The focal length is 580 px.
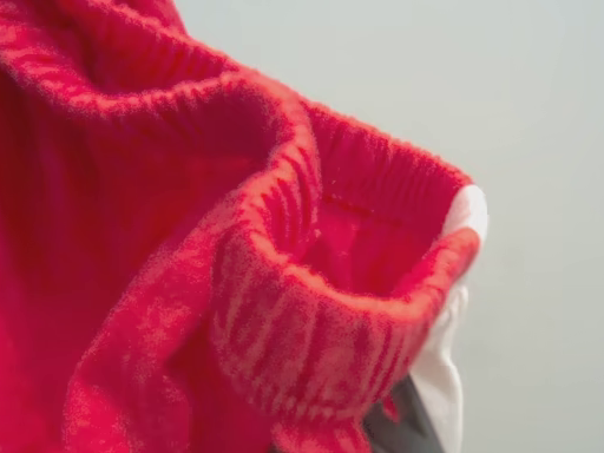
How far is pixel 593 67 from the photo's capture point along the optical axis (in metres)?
0.563

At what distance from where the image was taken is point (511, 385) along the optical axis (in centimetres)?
62.7

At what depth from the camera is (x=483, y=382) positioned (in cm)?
63.9

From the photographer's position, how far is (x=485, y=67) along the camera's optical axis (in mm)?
599

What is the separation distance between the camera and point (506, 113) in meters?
0.598

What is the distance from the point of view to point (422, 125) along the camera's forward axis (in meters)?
0.629

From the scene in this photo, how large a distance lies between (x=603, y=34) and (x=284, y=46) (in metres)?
0.318

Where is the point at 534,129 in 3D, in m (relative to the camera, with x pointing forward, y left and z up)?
(0.590, -0.233, 0.097)

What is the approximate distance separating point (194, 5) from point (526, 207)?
424 mm

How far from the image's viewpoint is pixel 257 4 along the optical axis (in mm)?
675

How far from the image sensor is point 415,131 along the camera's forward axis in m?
0.633

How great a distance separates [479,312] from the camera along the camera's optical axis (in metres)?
0.632

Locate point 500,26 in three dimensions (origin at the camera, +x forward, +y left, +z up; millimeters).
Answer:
(586, -192, 189)

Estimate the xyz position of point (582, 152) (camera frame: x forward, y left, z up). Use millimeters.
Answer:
(576, -277, 73)
